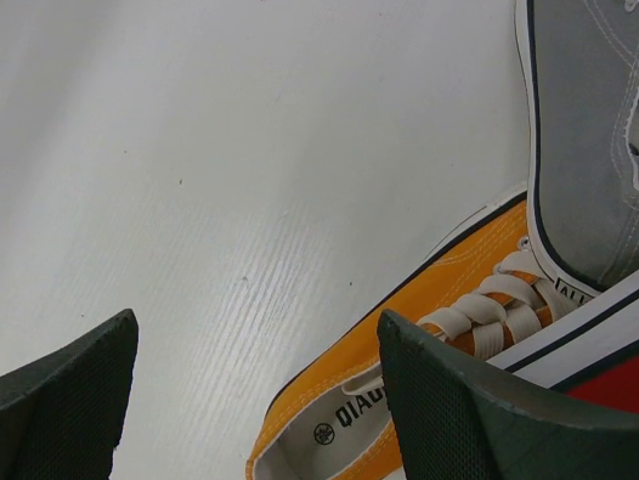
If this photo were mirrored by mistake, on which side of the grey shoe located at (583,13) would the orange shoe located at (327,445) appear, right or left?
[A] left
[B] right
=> [B] right
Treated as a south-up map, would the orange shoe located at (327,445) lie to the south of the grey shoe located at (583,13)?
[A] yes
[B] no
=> [B] no
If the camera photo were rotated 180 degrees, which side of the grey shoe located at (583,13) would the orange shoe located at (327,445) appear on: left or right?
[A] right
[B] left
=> [A] right
